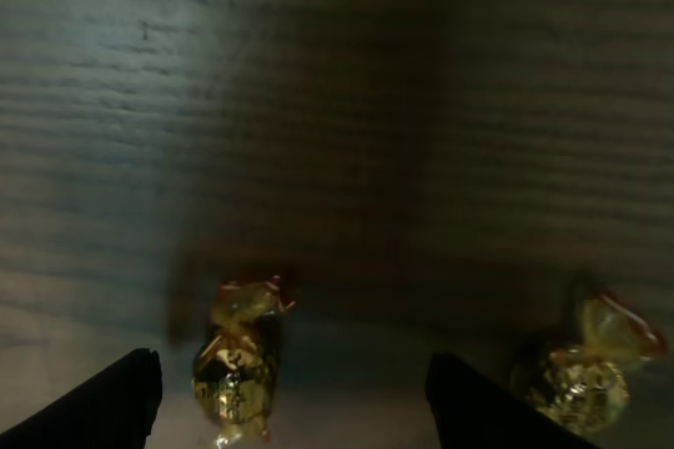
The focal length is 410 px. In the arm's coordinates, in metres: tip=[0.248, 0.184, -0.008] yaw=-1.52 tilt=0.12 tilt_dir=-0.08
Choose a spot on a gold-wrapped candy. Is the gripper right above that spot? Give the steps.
Gold-wrapped candy: at (235, 363)
Where the gripper would land: (299, 337)
Offset right in the picture ≈ -0.015 m
Offset up in the picture ≈ 0.003 m
Picture right, in the arm's axes = (cos(yaw), sin(yaw)) = (cos(-1.52), sin(-1.52)) = (0.051, -0.999)
Picture up, in the arm's axes = (-sin(yaw), cos(yaw)) = (0.999, 0.051)
Move = offset right * picture right + offset up * picture up = -0.015 * (0.051, -0.999) + 0.003 * (0.999, 0.051) = (0.002, 0.015) m
New position = tip + move = (0.248, 0.184) + (0.002, 0.015) = (0.250, 0.199) m
Distance to move = sqrt(0.002^2 + 0.015^2) = 0.015 m
Lined up (within 0.02 m)? 0.015 < 0.02, so yes
